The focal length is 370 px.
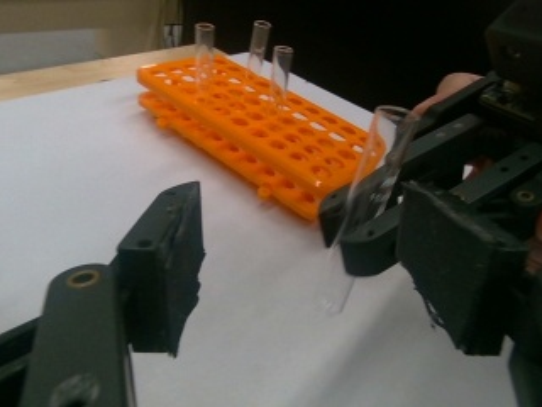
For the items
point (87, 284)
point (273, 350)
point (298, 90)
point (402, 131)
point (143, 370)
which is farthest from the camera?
point (298, 90)

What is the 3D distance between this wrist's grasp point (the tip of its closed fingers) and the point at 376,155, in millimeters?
43

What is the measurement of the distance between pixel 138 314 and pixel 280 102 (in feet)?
0.946

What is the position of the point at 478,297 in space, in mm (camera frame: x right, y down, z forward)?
(40, 18, 72)

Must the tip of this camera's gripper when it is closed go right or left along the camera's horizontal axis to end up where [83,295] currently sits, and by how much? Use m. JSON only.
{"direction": "left", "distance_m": 0.041}

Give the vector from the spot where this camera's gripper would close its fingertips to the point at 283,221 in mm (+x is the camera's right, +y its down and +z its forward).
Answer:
(3, 13, 205)

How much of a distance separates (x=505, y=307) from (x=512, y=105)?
0.126 meters

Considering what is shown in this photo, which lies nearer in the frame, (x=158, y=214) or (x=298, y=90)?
(x=158, y=214)

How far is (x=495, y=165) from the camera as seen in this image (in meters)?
0.151

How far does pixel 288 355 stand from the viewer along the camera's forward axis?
8.83 inches

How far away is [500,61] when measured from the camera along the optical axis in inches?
6.23

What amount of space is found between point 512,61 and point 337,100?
396mm

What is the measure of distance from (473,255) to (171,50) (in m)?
0.644

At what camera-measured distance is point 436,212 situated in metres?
0.086

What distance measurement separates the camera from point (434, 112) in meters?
0.179

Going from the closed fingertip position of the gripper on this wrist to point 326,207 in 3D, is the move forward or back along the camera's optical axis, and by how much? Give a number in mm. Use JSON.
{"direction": "forward", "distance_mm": 50}

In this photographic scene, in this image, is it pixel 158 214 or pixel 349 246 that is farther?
pixel 349 246

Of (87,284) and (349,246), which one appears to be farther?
(349,246)

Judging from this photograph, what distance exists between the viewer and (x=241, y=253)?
0.278 metres

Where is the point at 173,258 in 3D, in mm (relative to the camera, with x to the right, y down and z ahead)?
(-20, 11, 76)

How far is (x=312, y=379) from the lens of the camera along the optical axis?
0.708 ft

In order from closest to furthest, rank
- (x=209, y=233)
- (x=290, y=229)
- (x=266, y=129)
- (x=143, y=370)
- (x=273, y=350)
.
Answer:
1. (x=143, y=370)
2. (x=273, y=350)
3. (x=209, y=233)
4. (x=290, y=229)
5. (x=266, y=129)

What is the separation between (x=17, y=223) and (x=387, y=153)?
0.251 metres

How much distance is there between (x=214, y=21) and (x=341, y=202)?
1437mm

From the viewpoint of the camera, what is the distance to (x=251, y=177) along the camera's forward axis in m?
0.326

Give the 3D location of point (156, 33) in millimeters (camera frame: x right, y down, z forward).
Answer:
(-546, -813, 1737)

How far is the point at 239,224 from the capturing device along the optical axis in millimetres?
301
